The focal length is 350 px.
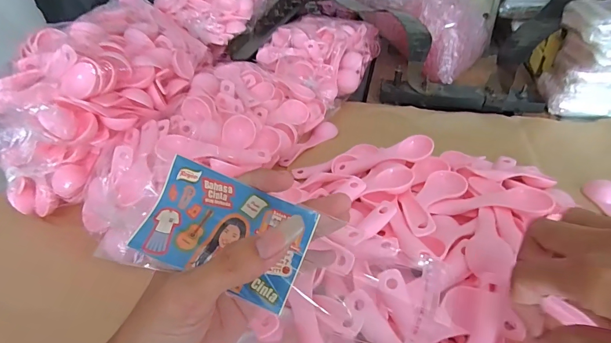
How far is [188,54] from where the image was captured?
47.2cm

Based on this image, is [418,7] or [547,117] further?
[418,7]

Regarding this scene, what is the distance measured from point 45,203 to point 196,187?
292 millimetres

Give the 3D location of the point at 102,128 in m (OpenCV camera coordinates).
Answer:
(-0.209, -0.044, 0.360)

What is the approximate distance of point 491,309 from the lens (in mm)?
239

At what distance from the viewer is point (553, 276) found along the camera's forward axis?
0.18 m

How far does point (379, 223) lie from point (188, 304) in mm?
185

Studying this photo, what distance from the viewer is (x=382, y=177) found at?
34.5 cm

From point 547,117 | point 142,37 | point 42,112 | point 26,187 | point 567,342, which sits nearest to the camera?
point 567,342

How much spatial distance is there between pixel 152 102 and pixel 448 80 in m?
0.46

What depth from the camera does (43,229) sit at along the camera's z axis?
37.5 centimetres

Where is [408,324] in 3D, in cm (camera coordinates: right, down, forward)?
(7.3, 10.8, 24.7)

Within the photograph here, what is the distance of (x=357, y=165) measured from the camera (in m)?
0.41

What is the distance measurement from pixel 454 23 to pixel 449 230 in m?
0.42

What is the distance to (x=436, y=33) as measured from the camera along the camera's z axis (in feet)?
1.94

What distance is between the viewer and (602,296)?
16.2cm

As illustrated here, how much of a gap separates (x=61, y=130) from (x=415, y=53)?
0.49m

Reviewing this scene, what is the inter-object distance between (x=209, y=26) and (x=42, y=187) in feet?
1.13

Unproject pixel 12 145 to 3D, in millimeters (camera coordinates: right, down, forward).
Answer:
(-284, -25, 338)

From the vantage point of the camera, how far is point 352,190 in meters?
0.34

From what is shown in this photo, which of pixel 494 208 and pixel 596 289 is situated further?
pixel 494 208

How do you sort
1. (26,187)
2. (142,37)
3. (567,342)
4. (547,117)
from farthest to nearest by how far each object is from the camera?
(547,117) > (142,37) > (26,187) > (567,342)

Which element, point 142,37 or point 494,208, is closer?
point 494,208
